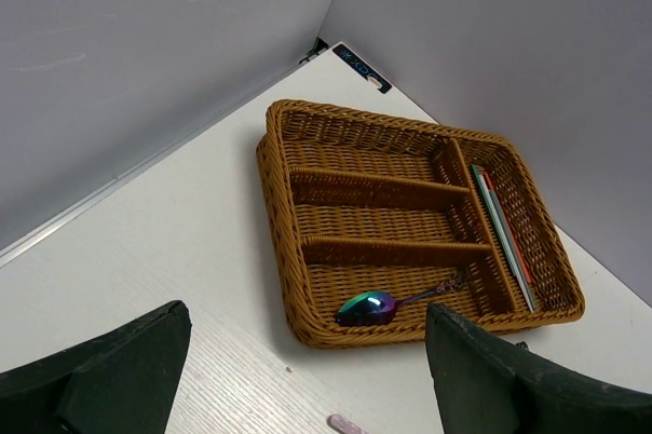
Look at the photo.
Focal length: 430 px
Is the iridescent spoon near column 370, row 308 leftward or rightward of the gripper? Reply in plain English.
Measured against the claw, the iridescent spoon near column 370, row 308 lies right.
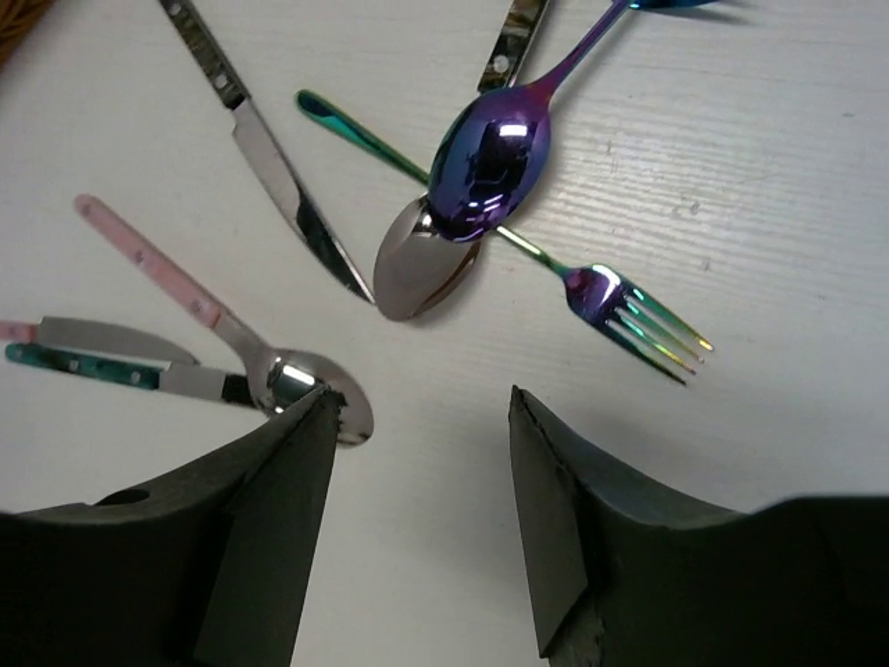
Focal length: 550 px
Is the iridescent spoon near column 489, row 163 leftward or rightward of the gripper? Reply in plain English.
Measured against the claw, the iridescent spoon near column 489, row 163 lies right.
